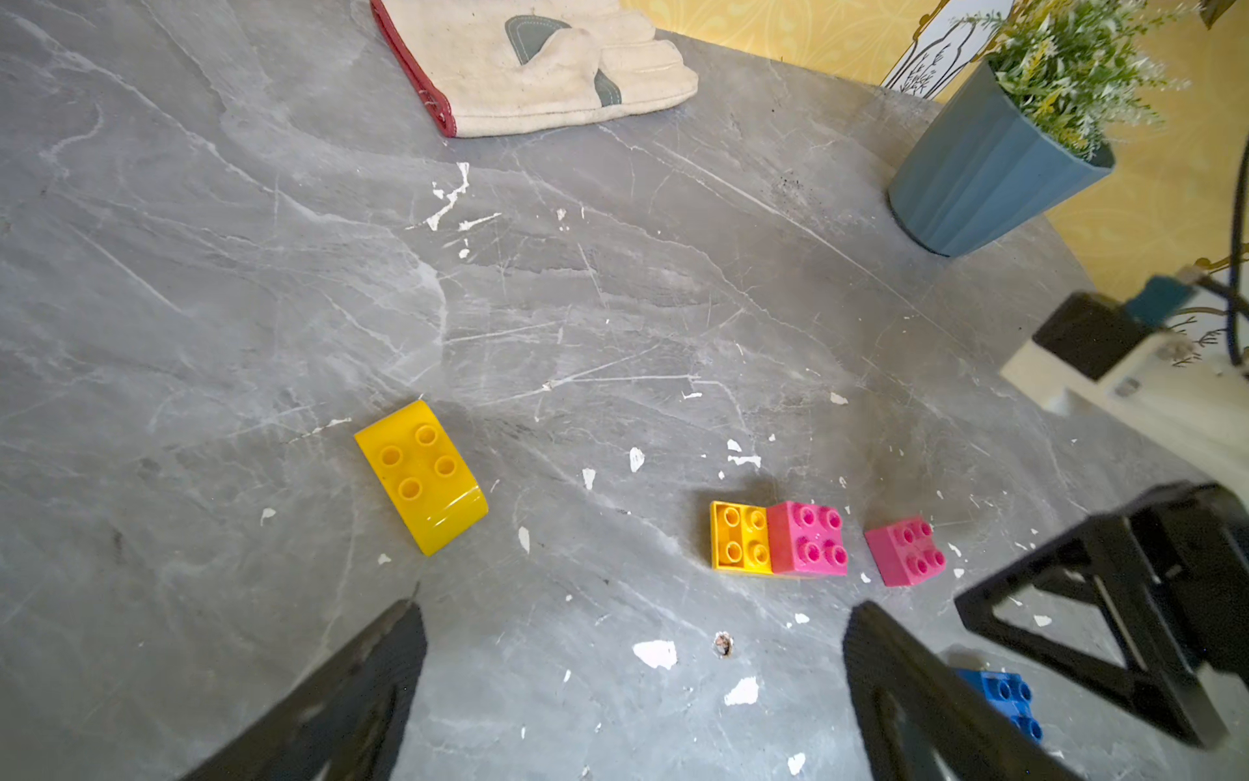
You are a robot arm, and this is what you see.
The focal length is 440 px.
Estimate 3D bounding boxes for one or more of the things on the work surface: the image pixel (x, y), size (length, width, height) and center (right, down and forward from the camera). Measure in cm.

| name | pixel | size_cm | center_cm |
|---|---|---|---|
| yellow toy block | [435, 494] | [6.0, 3.1, 2.2] | [-9.2, 3.6, 20.1] |
| pink toy block | [805, 539] | [3.3, 3.1, 4.3] | [9.0, 7.6, 23.6] |
| yellow toy block | [739, 533] | [3.2, 2.7, 2.3] | [6.0, 7.5, 23.7] |
| pink toy block | [905, 552] | [3.0, 2.8, 2.9] | [16.7, 9.0, 26.6] |

